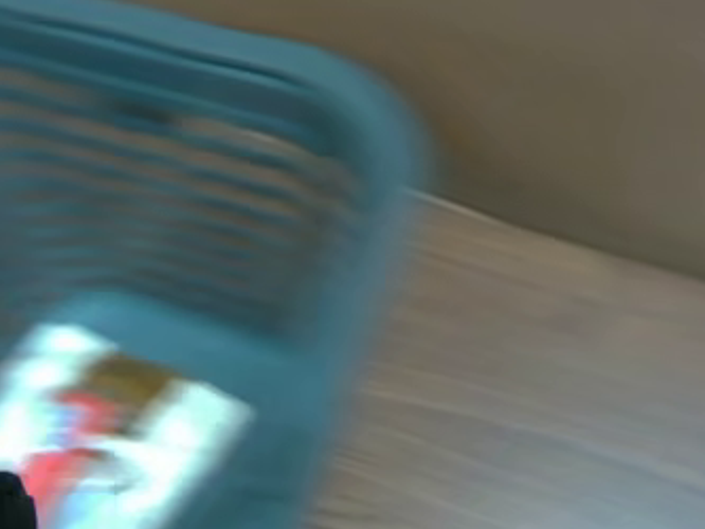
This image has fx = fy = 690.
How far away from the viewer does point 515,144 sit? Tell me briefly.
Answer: Relative to the camera, point 515,144 sits at a depth of 49.9 centimeters.
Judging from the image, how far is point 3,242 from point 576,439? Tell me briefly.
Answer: In the real scene, point 3,242 and point 576,439 are separated by 40.6 centimeters, point to point.
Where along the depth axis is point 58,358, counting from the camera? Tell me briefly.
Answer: The camera sees point 58,358 at a depth of 49.2 centimeters.
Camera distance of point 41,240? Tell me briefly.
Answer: In this image, the depth of point 41,240 is roughly 46.5 centimeters.
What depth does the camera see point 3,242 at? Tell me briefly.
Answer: Point 3,242 lies at roughly 44.8 centimeters from the camera.
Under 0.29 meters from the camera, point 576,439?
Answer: nope
